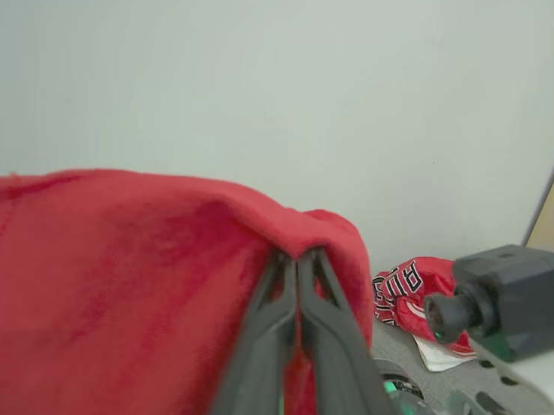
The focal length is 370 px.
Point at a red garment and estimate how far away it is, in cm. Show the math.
Location: (419, 277)
Opposite edges: (397, 326), (423, 257)
Apparent size = sqrt((423 - 397)^2 + (326 - 257)^2) = 74 px
Actual size: about 12.7 cm
Depth = focal length * actual size / apparent size = 370 * 12.7 / 74 = 63.5 cm
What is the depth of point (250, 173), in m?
0.726
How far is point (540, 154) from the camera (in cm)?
144.6
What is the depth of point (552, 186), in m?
1.547
